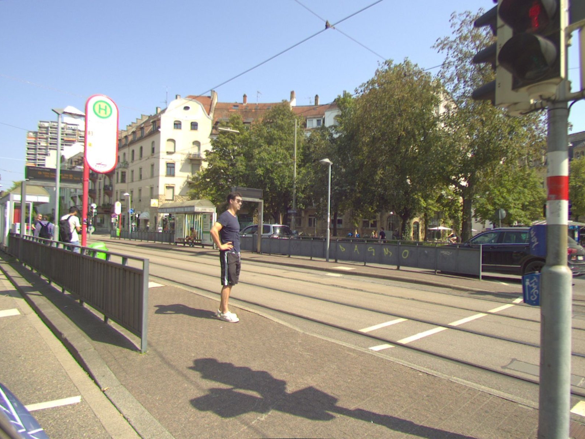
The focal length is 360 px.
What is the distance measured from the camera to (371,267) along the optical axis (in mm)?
13410

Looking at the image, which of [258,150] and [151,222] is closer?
[258,150]

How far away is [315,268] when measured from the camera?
1520 cm

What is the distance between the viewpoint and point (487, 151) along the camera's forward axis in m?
16.2

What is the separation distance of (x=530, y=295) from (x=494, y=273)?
1.54 meters

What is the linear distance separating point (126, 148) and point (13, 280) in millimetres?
61465

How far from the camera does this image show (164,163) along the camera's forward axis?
54.2 m

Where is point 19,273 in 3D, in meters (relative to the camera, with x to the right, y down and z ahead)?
(-8.79, 1.69, 11.81)

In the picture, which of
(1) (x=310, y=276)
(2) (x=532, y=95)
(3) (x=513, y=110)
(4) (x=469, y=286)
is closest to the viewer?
(2) (x=532, y=95)

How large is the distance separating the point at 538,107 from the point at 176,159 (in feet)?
184

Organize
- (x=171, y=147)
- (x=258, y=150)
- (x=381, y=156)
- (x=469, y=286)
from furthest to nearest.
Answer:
(x=171, y=147) > (x=258, y=150) > (x=381, y=156) > (x=469, y=286)

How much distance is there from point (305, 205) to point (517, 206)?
21.7m

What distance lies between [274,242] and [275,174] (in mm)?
12880

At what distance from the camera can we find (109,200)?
2767 inches

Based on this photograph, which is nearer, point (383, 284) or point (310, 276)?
point (383, 284)

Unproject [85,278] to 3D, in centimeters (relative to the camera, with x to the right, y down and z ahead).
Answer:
(-333, 92, 590)

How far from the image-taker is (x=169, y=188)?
54.2 m

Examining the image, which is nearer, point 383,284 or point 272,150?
point 383,284

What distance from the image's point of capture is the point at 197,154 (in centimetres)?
5531

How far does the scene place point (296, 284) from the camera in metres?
11.4

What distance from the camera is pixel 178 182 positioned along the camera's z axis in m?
54.5

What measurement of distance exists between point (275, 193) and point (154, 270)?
17.9 metres

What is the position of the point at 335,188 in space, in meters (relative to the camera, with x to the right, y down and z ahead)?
(3.04, -2.15, 25.60)
